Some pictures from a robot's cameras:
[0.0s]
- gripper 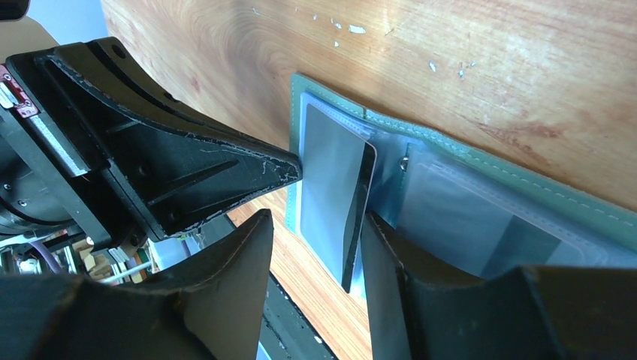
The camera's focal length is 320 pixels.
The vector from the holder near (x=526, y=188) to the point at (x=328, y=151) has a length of 8.5cm.
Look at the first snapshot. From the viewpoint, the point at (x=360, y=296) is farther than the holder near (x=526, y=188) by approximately 8.6cm.
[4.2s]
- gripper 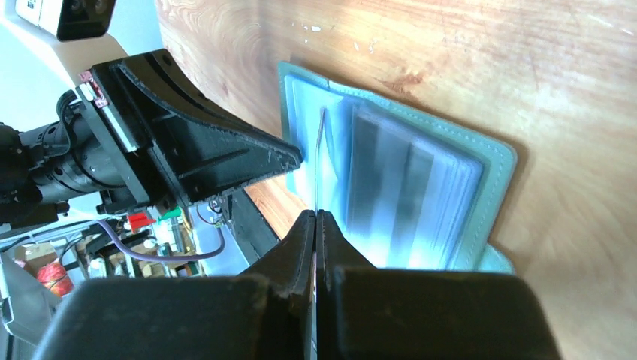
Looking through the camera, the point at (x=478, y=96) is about 11.4cm away.
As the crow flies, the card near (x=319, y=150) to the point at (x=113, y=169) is 13.6cm.
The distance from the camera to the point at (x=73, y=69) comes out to 17.7cm.
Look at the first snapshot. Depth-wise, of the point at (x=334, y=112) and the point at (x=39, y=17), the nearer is the point at (x=334, y=112).
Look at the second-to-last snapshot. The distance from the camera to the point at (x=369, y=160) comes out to 13.6cm.
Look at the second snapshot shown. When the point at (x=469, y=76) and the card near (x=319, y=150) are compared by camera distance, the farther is the card near (x=319, y=150).
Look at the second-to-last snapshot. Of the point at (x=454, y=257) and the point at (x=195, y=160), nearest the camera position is the point at (x=454, y=257).
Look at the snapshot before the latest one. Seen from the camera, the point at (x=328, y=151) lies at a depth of 15.8cm.
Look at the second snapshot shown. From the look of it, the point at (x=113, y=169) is 20.9cm from the camera.
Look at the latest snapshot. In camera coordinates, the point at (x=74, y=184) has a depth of 21.9cm.
